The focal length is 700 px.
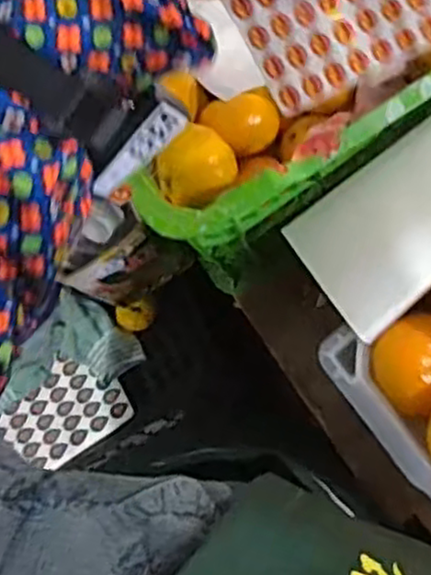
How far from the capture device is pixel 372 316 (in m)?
0.438

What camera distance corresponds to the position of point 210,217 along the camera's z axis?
1.524ft

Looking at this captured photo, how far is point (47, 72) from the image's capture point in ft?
1.039

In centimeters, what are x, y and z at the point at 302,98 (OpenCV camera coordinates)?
(5.4, -11.6, 41.4)

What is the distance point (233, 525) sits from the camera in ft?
0.788

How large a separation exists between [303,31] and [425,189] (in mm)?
149

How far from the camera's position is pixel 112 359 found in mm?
946

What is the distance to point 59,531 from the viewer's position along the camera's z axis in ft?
0.664

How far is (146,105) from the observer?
368 millimetres

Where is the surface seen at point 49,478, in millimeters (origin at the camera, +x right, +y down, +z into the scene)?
(-46, 51, 223)

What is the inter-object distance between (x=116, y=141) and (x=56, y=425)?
25.05 inches

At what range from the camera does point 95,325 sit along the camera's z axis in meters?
0.945

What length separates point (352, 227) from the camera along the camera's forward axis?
0.486m

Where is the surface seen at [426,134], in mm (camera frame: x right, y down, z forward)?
(156, -111, 488)

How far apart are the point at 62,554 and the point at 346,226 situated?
0.335 metres

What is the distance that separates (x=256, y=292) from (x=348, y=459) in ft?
0.560
